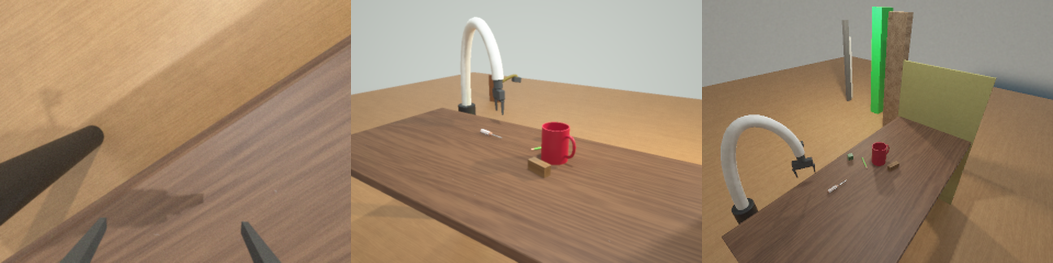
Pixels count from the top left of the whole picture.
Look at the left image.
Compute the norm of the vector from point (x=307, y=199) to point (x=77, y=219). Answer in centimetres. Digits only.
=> 20.2
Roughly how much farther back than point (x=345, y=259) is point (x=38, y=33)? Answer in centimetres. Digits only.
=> 58.9
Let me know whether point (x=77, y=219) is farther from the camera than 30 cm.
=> no
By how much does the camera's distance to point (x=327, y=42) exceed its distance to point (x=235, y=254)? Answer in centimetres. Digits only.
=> 65.8
